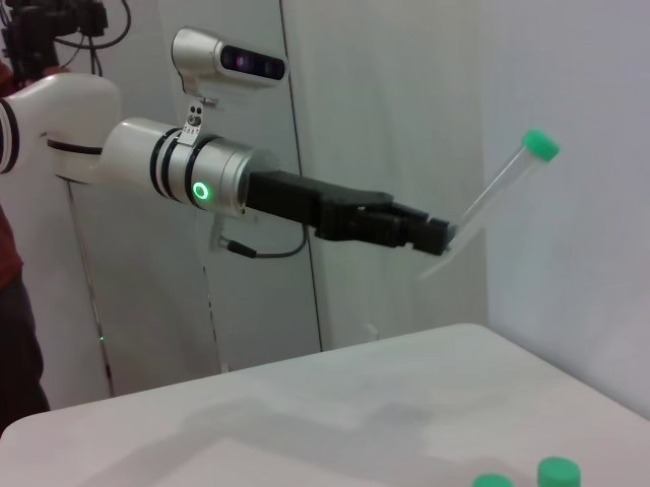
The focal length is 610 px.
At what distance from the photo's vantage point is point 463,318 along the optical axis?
1.19 m

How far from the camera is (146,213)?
2.01 meters

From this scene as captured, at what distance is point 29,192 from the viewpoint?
1.93 m

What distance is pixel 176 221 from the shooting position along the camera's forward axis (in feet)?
6.73

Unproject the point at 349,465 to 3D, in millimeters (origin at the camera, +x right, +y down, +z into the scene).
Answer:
(17, 204, 571)

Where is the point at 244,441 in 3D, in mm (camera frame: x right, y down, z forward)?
(-88, 199, 623)

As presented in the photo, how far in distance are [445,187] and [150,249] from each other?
3.950 feet

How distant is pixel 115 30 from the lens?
1910mm

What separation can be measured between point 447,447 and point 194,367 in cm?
170.3

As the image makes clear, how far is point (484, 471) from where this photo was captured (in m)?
0.55

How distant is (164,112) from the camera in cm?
201.4

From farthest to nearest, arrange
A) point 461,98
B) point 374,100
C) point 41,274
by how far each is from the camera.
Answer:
point 41,274
point 374,100
point 461,98

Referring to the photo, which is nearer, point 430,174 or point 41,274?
point 430,174

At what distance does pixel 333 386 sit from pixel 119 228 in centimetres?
146.1

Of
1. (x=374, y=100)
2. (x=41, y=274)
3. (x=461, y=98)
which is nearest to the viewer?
(x=461, y=98)

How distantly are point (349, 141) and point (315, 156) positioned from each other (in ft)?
1.05

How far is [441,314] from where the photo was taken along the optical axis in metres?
1.28

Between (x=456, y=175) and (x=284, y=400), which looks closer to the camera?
(x=284, y=400)

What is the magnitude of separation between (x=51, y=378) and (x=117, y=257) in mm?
458

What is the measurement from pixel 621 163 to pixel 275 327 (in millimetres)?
1706

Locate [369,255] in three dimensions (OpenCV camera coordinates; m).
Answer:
(0.099, 0.027, 1.619)

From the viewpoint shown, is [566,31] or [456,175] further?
[456,175]

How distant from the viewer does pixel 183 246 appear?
2077 mm
